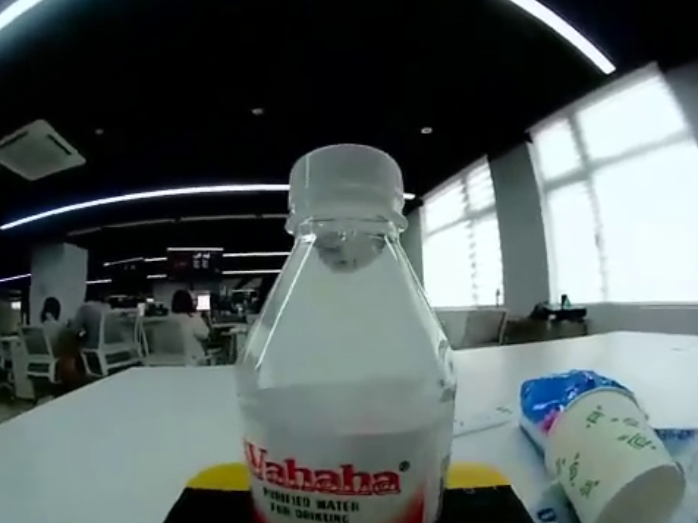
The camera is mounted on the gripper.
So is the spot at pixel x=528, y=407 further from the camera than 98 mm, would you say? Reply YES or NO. YES
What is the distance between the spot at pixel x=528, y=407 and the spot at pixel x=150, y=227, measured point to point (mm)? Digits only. 5867
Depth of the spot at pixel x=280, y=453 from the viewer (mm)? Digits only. 58
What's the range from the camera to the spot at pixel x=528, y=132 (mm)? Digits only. 3146
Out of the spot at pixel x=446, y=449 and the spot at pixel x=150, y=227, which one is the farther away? spot at pixel x=150, y=227
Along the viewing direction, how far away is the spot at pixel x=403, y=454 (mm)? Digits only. 57
